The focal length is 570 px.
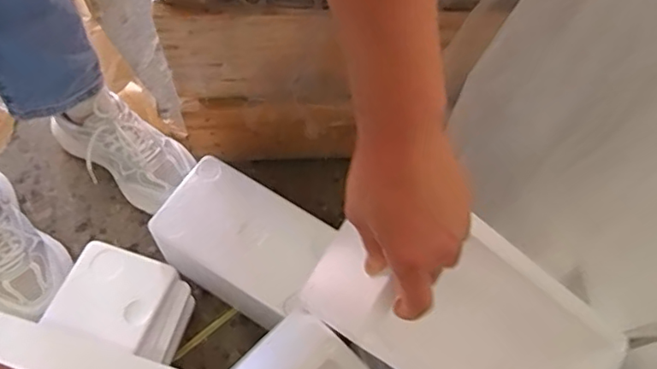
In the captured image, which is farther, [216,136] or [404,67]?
[216,136]

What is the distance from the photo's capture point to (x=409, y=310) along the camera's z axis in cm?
37.5

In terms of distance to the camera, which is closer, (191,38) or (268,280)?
(191,38)

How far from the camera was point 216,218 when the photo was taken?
0.666 metres

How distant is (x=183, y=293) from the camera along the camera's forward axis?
2.283 ft

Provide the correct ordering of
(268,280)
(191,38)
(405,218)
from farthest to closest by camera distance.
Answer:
1. (268,280)
2. (191,38)
3. (405,218)

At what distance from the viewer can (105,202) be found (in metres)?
0.819

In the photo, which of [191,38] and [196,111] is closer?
[191,38]

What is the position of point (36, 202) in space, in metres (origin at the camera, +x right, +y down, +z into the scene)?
(-0.420, 0.025, 0.812)

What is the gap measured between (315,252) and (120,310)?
0.237 meters

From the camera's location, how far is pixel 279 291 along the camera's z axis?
641mm

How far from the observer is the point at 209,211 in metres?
0.671

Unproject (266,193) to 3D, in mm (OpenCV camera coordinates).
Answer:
(-76, 11, 693)

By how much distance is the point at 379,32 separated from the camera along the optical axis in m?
0.293

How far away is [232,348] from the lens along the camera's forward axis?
2.422 feet

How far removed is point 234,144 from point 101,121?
0.175 meters

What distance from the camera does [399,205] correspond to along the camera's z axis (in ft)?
1.124

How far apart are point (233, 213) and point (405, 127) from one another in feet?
1.277

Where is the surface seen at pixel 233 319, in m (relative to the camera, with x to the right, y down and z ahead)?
(-0.126, 0.180, 0.752)

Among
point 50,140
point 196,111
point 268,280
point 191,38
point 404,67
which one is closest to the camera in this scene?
point 404,67

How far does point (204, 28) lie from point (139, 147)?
25.5 cm

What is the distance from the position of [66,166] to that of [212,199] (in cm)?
29.6

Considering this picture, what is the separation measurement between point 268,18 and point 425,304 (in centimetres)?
34.0
